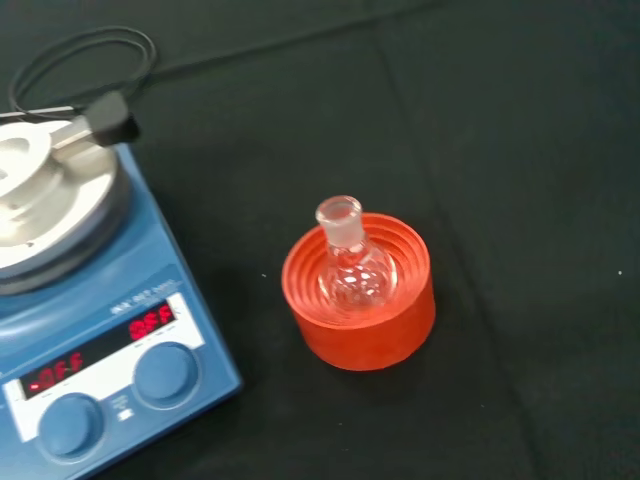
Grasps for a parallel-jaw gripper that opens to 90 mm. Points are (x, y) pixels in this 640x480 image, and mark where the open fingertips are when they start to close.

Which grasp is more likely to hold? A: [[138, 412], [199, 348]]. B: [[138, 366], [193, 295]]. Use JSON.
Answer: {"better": "A", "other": "slips"}

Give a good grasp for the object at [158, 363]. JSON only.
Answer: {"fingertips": [[135, 414], [190, 335]]}

